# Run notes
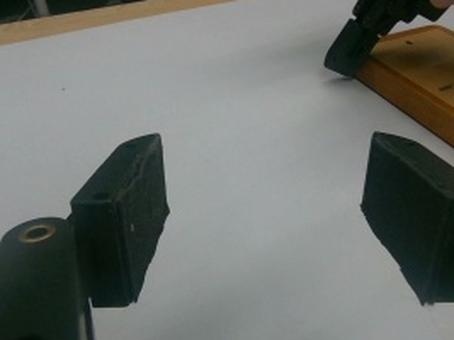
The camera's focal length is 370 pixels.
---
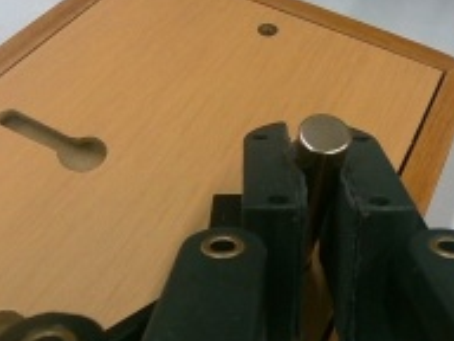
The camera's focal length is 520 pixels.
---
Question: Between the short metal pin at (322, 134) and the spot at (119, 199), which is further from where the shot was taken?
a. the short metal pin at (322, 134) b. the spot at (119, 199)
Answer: b

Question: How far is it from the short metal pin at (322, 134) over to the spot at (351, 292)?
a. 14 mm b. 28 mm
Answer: b

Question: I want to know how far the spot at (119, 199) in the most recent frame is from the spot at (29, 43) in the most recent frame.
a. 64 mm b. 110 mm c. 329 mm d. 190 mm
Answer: a

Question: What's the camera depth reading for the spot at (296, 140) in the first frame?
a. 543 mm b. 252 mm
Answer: b

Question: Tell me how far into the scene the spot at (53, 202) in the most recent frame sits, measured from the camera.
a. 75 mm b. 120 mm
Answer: b

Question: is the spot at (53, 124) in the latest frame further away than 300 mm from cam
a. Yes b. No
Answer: b

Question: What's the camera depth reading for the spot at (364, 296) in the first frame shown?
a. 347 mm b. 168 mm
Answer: b

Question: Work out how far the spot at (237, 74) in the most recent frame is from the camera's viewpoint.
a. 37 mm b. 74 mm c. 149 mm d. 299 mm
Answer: c

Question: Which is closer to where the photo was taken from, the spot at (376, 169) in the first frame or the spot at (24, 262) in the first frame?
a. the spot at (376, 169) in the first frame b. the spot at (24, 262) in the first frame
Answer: b

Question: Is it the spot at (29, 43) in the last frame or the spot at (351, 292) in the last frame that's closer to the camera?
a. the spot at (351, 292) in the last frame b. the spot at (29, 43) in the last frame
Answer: a

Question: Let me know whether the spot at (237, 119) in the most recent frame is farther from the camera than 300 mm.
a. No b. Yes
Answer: a

